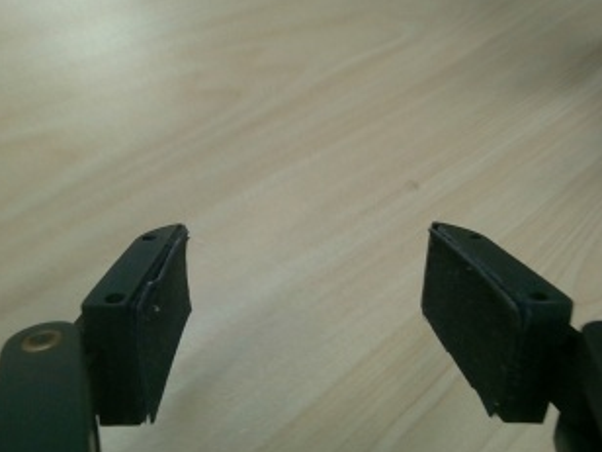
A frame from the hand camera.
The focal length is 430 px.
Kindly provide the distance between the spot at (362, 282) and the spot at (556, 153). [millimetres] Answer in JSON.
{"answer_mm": 139}
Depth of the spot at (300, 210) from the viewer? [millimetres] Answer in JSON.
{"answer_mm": 181}
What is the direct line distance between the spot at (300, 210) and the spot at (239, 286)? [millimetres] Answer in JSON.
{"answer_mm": 43}
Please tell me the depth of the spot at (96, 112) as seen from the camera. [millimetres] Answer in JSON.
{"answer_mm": 185}
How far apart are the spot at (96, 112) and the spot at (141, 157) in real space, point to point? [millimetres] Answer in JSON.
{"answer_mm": 33}
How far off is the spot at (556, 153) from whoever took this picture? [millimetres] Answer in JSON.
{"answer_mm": 232}
